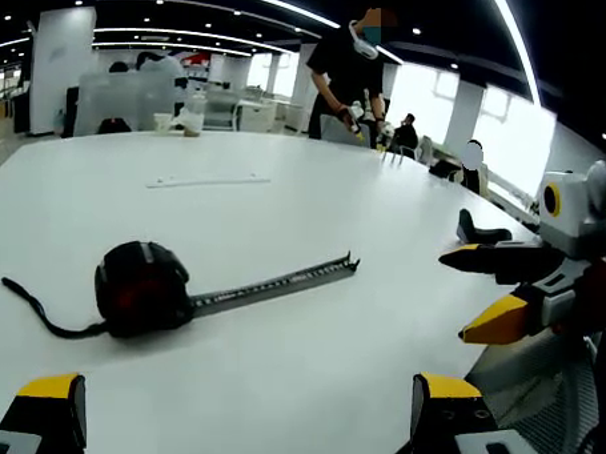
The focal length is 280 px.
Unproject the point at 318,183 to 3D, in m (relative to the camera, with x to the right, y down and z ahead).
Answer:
(0.046, -0.124, 0.791)

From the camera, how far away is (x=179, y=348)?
23.2 centimetres

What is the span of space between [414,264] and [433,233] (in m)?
0.231

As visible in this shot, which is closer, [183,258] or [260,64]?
[183,258]

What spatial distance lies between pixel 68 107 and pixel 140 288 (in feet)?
15.465

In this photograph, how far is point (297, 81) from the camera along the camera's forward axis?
238.60 inches

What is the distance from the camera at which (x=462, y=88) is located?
455.8 centimetres

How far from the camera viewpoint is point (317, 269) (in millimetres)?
389

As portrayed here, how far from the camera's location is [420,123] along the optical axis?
549.0cm

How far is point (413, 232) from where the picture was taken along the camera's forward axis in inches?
25.75

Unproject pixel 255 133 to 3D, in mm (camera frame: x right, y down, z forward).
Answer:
(-219, -452, 1293)

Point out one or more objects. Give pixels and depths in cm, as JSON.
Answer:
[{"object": "person", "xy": [346, 76], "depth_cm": 151.1}]

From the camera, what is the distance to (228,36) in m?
5.422

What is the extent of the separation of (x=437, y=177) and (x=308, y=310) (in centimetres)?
160.9

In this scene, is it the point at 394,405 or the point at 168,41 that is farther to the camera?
the point at 168,41

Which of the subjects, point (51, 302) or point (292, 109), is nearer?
point (51, 302)

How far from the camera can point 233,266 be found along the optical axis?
1.191 feet

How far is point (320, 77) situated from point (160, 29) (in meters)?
5.820
